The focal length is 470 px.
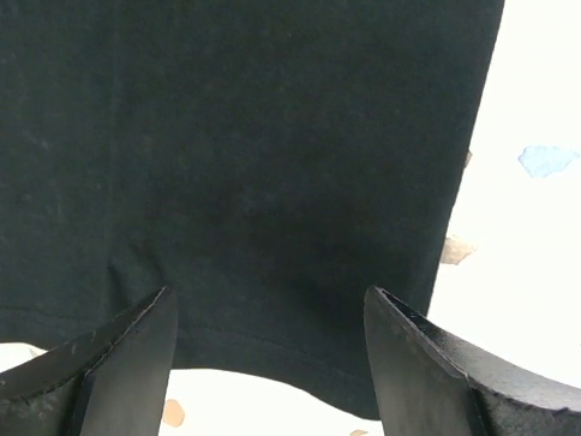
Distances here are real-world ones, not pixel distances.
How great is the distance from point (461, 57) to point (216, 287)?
0.408 feet

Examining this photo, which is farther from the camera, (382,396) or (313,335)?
(313,335)

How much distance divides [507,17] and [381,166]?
0.193 ft

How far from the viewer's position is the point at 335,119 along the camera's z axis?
16.8 centimetres

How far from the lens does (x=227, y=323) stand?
0.659 feet

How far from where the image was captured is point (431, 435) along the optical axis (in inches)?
3.34

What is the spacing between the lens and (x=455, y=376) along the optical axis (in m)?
0.079

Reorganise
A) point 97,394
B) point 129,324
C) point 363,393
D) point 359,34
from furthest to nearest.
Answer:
1. point 363,393
2. point 359,34
3. point 129,324
4. point 97,394

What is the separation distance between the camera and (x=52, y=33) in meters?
0.174

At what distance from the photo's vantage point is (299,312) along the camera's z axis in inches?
7.61

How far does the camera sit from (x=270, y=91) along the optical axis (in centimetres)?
16.8

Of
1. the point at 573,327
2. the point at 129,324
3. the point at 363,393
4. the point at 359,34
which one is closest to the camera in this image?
the point at 129,324

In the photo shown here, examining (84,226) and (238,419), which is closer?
(84,226)

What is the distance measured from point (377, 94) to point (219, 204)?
71 millimetres

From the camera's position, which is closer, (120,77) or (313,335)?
(120,77)

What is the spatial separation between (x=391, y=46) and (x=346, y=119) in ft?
0.090

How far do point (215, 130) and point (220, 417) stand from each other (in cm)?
13.7

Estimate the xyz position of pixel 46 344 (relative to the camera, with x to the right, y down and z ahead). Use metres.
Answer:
(-0.117, 0.060, 0.218)

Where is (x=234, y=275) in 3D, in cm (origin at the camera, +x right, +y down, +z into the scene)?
(-2.3, 2.4, 19.3)

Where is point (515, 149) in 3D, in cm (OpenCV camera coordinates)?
(7.5, -2.3, 16.1)

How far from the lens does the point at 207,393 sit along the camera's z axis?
21.9 centimetres

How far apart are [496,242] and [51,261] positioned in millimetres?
184

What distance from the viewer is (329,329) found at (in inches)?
7.63
